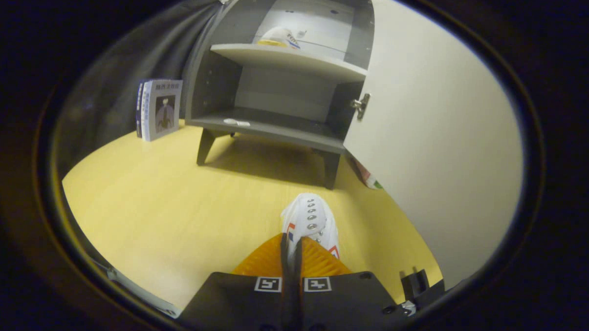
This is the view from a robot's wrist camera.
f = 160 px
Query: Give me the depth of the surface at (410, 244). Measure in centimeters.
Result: Approximately 25.2 cm.
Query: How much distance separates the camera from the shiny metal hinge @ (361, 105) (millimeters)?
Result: Maybe 260 mm.
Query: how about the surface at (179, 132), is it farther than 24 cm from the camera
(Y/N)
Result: Y
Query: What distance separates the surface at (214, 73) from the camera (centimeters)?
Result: 27.3 cm from the camera.
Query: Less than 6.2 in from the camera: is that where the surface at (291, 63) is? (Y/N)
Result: N
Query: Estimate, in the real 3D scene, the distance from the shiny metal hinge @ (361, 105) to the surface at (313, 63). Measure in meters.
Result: Estimated: 0.154 m.
